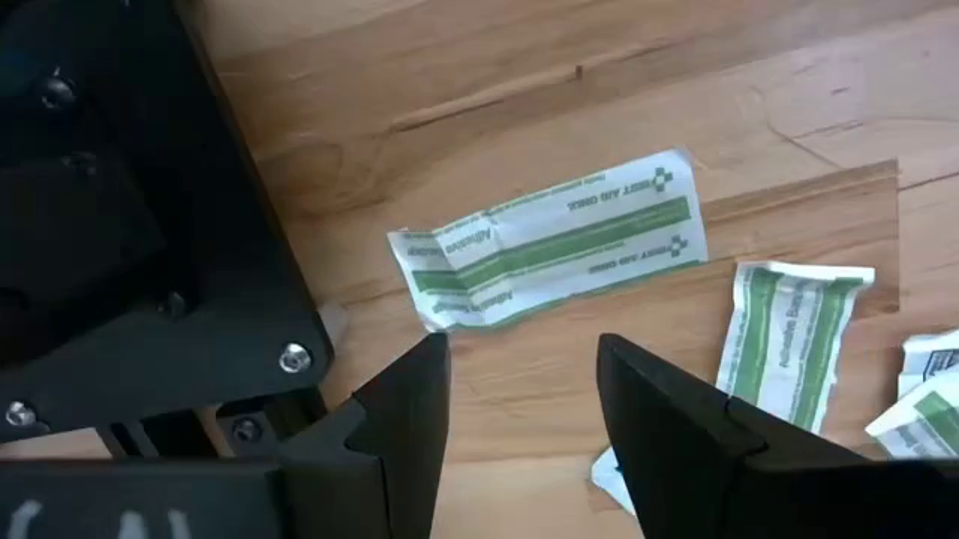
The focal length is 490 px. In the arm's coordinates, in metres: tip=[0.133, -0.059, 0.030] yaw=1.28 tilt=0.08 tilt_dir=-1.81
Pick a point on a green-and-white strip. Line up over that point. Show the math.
Green-and-white strip: at (547, 237)
Going straight down, the gripper lands at: (527, 295)
Gap right in the picture ≈ 0.005 m
Gap up in the picture ≈ 0.018 m
Picture right, in the arm's axes = (cos(yaw), sin(yaw)) = (cos(1.28), sin(1.28)) = (0.287, 0.958)
Picture up, in the arm's axes = (-sin(yaw), cos(yaw)) = (-0.958, 0.287)
Move = gap right * picture right + gap up * picture up = 0.005 * (0.287, 0.958) + 0.018 * (-0.958, 0.287) = (-0.016, 0.010) m
Target = tip + move = (0.133, -0.059) + (-0.016, 0.010) = (0.117, -0.049) m
Length of the move = sqrt((-0.016)^2 + 0.010^2) = 0.019 m
Already lined up (within 0.02 m)? 0.019 < 0.02, so yes
